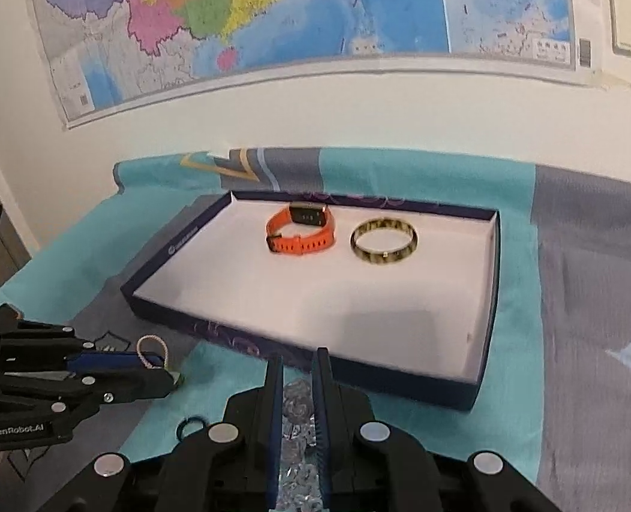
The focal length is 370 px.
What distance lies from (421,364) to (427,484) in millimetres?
176

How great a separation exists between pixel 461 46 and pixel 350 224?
8.81 inches

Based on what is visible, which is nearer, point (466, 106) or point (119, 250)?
point (466, 106)

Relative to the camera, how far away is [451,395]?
18.7 cm

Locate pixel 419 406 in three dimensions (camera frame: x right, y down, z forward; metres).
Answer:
(0.064, 0.090, 0.203)

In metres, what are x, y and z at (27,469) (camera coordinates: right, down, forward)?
(-0.220, 0.164, 0.181)

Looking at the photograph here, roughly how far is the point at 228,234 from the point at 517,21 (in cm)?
38.6

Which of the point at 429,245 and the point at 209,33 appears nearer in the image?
the point at 429,245

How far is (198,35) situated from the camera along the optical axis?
0.419m

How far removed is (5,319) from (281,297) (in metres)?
0.218

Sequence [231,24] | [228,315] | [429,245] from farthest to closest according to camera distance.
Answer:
1. [231,24]
2. [429,245]
3. [228,315]

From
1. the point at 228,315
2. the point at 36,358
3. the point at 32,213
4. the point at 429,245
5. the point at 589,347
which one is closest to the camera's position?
the point at 36,358

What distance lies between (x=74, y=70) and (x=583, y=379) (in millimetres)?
875

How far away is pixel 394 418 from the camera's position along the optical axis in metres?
0.199

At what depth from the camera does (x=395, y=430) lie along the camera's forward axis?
79 millimetres

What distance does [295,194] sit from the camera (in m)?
0.390

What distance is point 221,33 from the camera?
406 millimetres

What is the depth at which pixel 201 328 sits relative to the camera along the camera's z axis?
0.264 metres

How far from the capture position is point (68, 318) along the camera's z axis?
1.076ft

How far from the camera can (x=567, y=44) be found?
253 millimetres

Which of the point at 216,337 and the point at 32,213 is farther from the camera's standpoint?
the point at 32,213

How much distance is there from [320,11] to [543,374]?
0.404m

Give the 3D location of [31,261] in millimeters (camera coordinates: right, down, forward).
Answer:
(-443, 4, 450)
